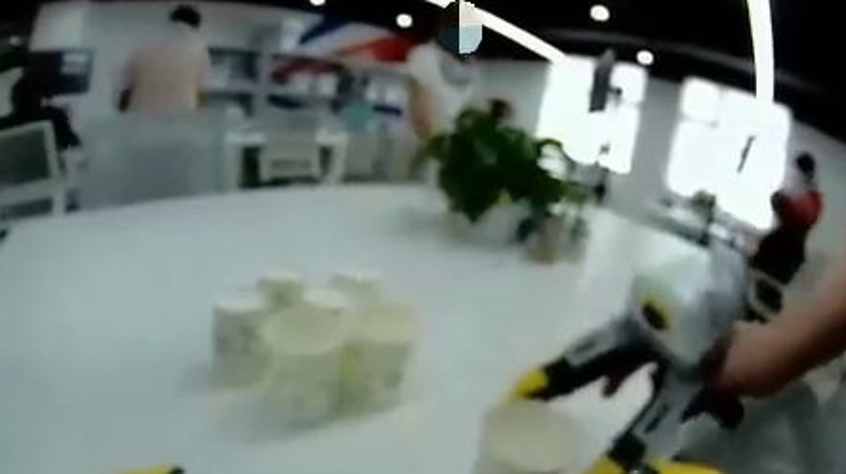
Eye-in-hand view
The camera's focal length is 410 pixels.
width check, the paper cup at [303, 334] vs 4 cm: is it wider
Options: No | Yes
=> Yes
